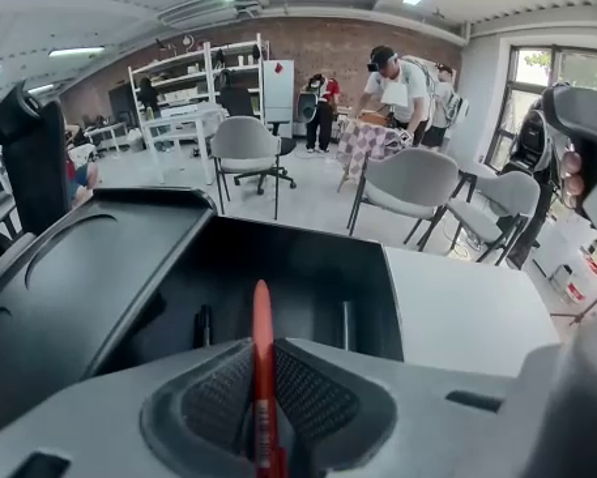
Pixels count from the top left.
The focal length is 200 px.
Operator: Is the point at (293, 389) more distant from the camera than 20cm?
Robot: No.
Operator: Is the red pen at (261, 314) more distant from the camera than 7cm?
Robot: Yes.
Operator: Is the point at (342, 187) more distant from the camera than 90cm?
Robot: Yes.
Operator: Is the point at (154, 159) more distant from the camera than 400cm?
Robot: No.
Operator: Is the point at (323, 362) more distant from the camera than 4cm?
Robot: Yes.
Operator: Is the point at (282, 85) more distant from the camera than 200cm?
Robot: Yes.
